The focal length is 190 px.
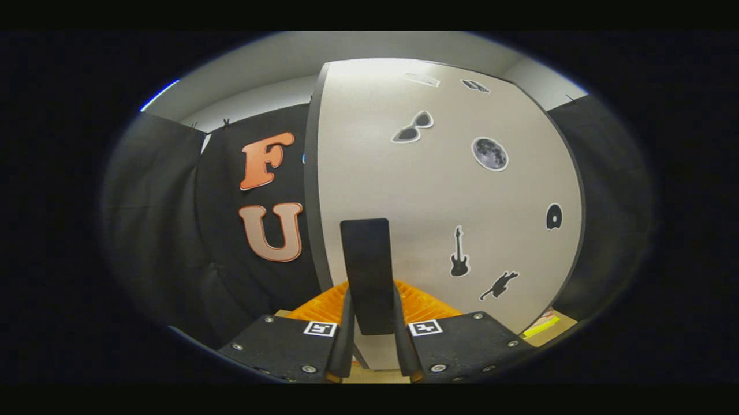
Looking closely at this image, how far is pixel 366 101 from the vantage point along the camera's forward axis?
15.9 cm

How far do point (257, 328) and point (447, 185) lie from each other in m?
0.18

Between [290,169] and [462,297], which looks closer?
[462,297]

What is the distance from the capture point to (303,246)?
2.338 ft

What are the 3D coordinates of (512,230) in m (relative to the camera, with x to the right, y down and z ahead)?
(0.152, 0.023, 0.152)

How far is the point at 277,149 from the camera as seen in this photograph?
72.5 centimetres

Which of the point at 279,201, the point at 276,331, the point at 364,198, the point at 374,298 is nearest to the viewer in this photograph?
the point at 276,331

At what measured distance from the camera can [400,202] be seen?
15.9cm

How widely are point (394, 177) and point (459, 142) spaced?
8.0 centimetres

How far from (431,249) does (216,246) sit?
0.95m

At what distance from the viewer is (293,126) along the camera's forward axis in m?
0.75

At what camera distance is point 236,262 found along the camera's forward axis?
68.7 cm

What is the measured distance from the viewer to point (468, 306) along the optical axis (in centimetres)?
15.9

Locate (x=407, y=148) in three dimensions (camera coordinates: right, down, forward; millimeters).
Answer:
(35, -67, 157)

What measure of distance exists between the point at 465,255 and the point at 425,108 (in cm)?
17.4

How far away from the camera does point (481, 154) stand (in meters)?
0.15

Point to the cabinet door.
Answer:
[439, 196]

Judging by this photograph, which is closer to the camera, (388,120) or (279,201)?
(388,120)
